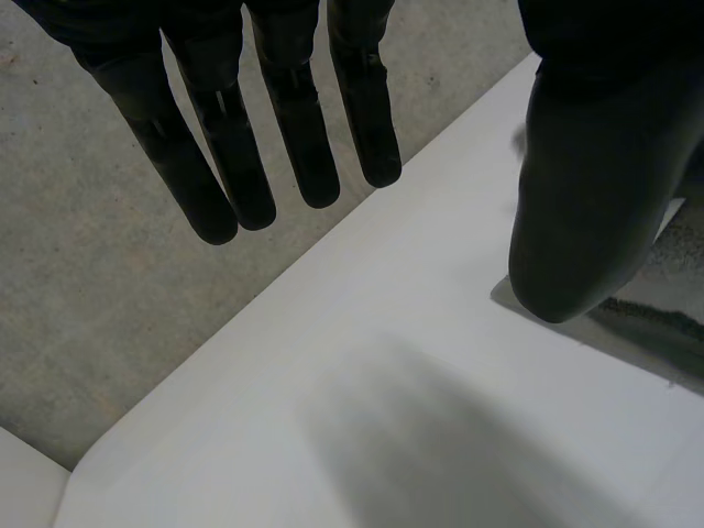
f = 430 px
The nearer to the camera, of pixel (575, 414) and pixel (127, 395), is pixel (575, 414).
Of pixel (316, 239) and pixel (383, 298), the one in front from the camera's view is pixel (383, 298).
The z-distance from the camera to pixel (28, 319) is 54 centimetres.
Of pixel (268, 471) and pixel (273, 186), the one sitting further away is pixel (273, 186).
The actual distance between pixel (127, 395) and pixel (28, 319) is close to 16 centimetres.
